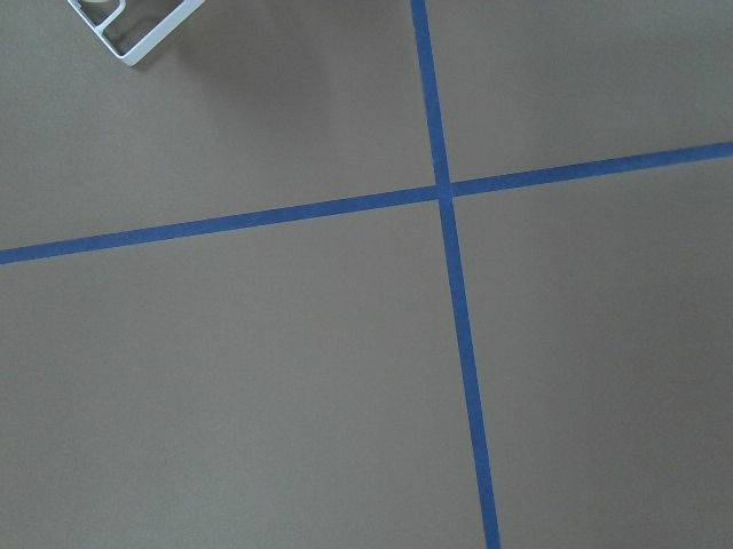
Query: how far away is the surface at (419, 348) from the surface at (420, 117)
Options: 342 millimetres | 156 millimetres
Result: 156 millimetres
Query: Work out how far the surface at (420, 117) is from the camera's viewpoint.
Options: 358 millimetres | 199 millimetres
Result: 358 millimetres
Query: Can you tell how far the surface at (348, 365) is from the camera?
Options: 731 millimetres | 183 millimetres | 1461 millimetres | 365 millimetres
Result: 365 millimetres
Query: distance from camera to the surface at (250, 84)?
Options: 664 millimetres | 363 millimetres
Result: 363 millimetres
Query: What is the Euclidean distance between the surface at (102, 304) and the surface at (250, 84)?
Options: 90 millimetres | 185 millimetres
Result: 185 millimetres
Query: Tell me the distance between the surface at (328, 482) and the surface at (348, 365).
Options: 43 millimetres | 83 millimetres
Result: 83 millimetres
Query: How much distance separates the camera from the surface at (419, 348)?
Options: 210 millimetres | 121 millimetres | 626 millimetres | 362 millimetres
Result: 362 millimetres
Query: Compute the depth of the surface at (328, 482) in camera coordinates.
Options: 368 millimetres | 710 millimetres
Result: 368 millimetres
